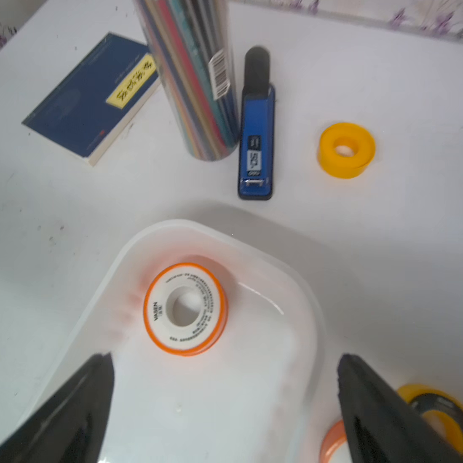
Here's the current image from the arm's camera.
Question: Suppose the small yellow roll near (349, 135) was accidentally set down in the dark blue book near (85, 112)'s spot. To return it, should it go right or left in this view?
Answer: right

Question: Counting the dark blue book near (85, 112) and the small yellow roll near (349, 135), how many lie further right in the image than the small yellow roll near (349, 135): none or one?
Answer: none

